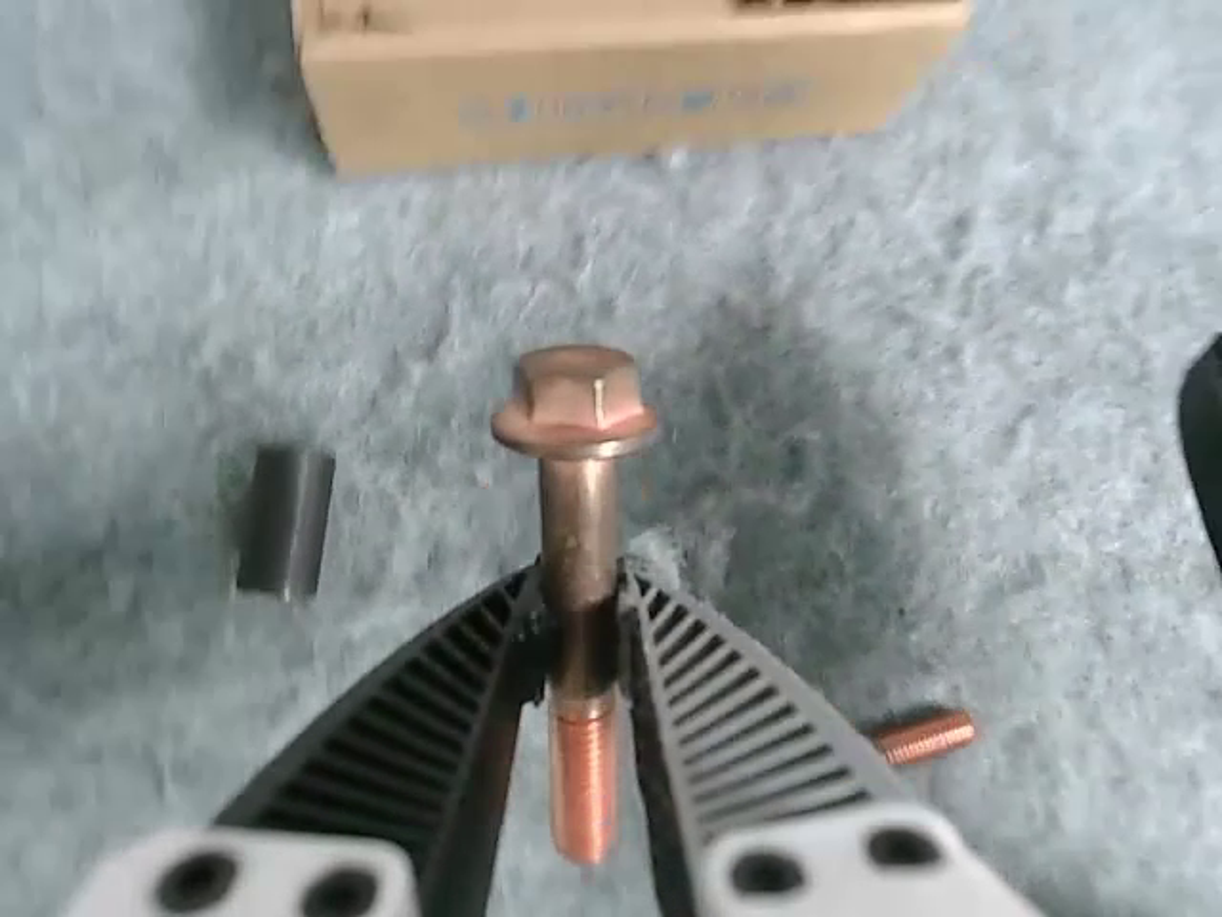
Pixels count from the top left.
Which sits further from the lens, the copper bolt or the loose black sleeve?
Answer:
I think the loose black sleeve.
Need the loose black sleeve's length.
Answer:
3.9cm, roughly.
Tell me the width of the loose black sleeve in the real world.
Answer:
Maybe 2.0cm.
